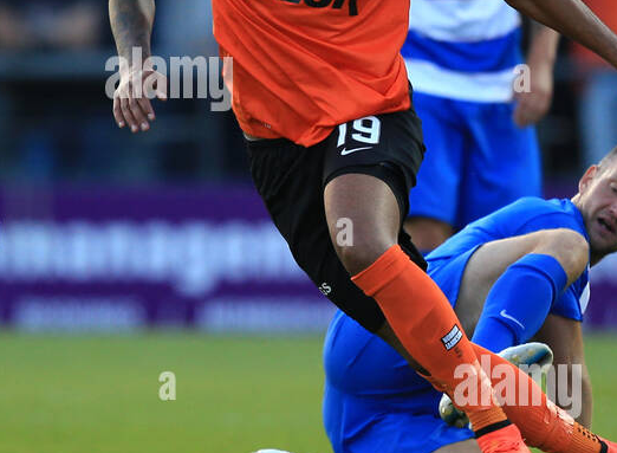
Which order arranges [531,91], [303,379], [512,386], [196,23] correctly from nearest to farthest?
1. [512,386]
2. [531,91]
3. [303,379]
4. [196,23]

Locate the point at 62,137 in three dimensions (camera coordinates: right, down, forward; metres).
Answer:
(-1.84, -0.66, 15.46)

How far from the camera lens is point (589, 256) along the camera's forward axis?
6.90 metres

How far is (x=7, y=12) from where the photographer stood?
15.5 meters

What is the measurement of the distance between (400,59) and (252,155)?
571mm

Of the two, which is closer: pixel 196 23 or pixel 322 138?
pixel 322 138

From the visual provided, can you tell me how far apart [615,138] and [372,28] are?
8.47m

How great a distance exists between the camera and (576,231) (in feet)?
22.5

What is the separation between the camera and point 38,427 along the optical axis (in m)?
10.3

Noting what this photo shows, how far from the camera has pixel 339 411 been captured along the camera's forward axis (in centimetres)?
719

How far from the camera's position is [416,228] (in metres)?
8.46

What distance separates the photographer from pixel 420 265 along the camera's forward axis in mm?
6569

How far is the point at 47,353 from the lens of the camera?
14.1 meters

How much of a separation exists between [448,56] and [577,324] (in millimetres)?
1760

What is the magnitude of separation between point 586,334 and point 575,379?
838 centimetres

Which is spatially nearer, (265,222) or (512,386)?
(512,386)

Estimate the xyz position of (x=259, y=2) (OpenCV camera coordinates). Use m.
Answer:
(-0.16, -0.71, 6.63)

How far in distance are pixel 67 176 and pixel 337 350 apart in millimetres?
8655

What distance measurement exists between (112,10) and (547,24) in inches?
54.7

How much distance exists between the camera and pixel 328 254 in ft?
21.5

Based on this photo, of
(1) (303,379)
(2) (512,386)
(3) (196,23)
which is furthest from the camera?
(3) (196,23)

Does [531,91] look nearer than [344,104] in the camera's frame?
No

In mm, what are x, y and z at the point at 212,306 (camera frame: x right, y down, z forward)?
(-726, 606, 15715)
